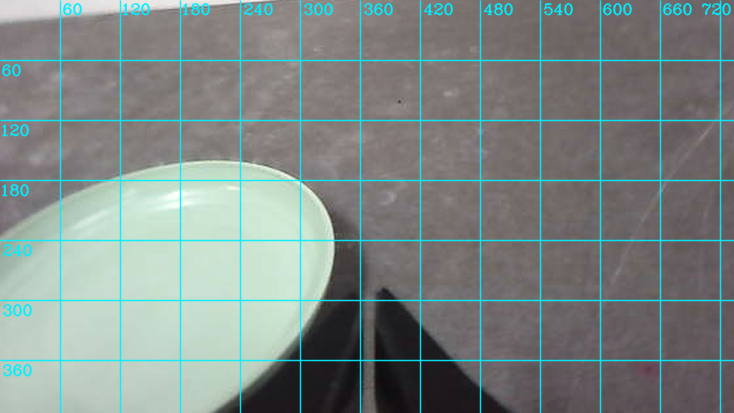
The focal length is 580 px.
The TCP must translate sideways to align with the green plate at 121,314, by 12.6 cm left.
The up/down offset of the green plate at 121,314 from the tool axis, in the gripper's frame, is 10.7 cm down.
